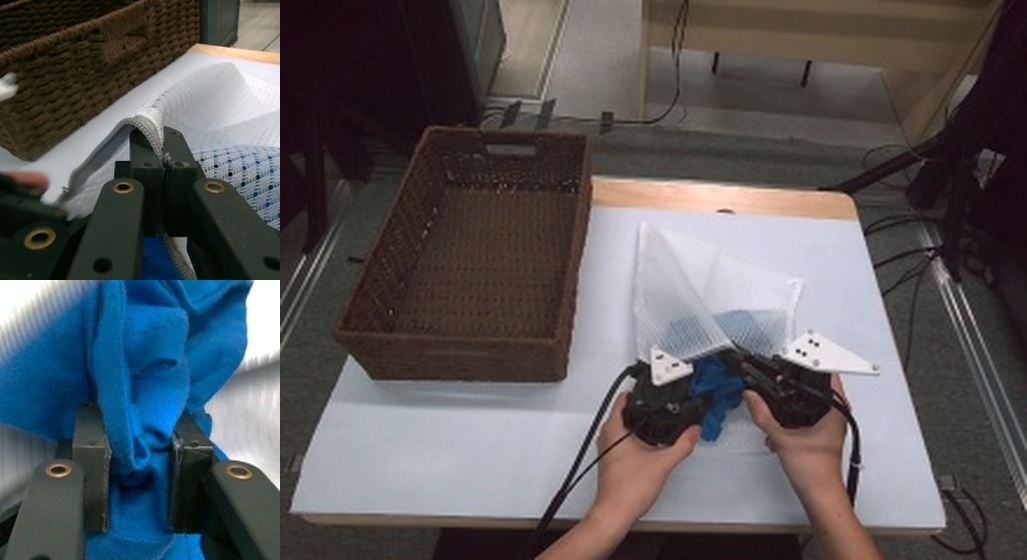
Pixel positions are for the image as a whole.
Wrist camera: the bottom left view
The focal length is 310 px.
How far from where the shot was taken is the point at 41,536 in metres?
0.052

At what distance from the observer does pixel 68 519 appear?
5.7 centimetres

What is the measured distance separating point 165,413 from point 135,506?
0.028m

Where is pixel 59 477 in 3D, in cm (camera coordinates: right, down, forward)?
(-1.9, 1.3, 6.9)

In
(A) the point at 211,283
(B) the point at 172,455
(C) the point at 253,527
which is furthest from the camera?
(A) the point at 211,283

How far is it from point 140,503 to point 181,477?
16mm

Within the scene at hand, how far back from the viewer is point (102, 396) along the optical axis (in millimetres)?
85

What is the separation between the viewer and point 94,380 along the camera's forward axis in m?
0.091

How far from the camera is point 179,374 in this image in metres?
0.093

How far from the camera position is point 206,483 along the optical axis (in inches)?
3.07

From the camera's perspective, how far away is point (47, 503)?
0.197 ft

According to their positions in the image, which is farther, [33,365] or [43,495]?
[33,365]

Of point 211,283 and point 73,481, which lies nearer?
point 73,481

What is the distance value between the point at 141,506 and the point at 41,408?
0.044 m

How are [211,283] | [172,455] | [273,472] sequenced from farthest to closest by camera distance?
[273,472] → [211,283] → [172,455]

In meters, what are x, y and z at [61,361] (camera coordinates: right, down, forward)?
(-0.024, -0.018, 0.092)

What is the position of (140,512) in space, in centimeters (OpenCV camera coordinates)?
(0.0, 2.6, 8.8)

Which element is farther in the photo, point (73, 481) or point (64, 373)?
point (64, 373)

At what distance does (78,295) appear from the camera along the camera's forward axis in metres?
0.089

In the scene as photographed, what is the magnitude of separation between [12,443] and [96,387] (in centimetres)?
5.2

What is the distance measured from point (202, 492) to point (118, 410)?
3.0 centimetres

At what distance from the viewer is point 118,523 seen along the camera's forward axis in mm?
86

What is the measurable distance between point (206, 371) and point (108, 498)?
0.185 ft
